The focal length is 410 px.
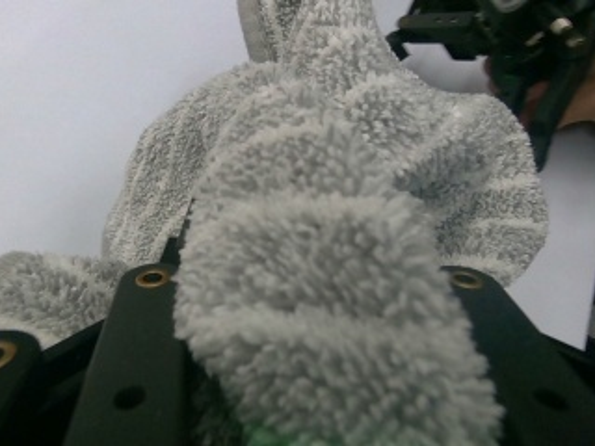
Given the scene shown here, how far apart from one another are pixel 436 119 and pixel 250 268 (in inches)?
2.59

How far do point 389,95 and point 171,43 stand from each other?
25.5 cm

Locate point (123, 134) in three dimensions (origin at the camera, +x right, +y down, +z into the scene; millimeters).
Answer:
(-116, -59, 260)

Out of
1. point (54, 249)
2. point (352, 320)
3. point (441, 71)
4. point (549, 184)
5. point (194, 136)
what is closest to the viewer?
point (352, 320)

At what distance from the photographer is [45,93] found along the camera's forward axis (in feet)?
0.879

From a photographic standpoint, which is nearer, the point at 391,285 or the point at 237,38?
the point at 391,285

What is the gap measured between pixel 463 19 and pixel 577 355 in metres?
0.233

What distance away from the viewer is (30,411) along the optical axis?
0.191 feet

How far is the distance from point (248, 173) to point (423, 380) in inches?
1.81

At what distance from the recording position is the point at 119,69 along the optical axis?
28.5 centimetres

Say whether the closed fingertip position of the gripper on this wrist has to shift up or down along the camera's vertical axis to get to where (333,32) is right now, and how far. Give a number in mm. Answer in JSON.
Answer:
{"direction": "up", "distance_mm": 52}

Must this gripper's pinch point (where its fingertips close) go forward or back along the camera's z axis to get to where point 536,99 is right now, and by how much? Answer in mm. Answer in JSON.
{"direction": "forward", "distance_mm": 133}

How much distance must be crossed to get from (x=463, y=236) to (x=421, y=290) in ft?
0.215

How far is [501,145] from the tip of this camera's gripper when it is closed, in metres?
0.061

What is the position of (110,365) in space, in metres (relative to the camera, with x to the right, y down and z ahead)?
(-0.028, 0.022, 0.059)

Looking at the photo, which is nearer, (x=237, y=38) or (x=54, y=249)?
(x=54, y=249)

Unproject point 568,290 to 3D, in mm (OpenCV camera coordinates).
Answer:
(156, 39, 248)

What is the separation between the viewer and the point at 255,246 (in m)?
0.069

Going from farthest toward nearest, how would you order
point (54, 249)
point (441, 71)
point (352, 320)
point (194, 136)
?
point (441, 71) > point (54, 249) > point (194, 136) > point (352, 320)

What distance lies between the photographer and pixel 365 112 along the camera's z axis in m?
0.102

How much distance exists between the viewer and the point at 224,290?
2.67 inches

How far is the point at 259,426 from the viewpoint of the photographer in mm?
61

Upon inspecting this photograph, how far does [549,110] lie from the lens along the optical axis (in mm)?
229

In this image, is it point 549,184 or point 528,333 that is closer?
point 528,333

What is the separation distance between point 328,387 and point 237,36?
310 mm

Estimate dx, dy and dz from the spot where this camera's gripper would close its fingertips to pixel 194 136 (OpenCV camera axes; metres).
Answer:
(-0.029, -0.026, 0.000)

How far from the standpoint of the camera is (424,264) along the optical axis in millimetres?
64
